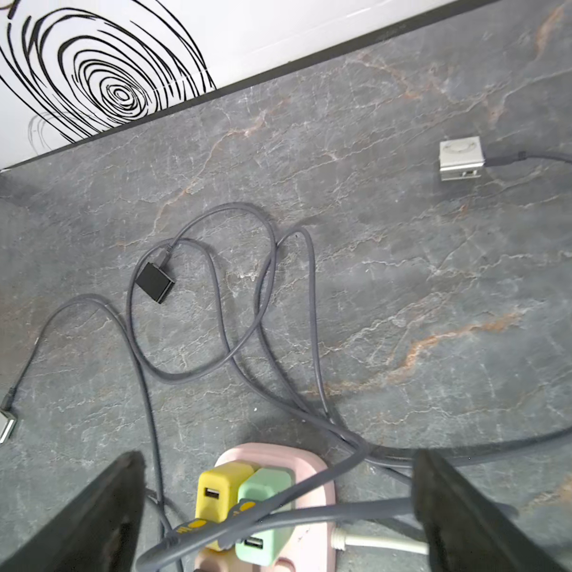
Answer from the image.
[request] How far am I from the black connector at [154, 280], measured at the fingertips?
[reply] 30.8 centimetres
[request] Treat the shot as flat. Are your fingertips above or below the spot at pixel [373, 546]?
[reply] above
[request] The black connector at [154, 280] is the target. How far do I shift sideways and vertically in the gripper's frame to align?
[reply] left: 14.5 centimetres and down: 7.0 centimetres
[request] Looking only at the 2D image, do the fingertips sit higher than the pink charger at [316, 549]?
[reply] yes
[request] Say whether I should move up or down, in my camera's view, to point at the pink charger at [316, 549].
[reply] down
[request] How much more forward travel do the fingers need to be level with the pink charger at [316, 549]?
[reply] 6.0 centimetres
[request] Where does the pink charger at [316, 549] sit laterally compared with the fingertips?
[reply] right: 2.4 centimetres
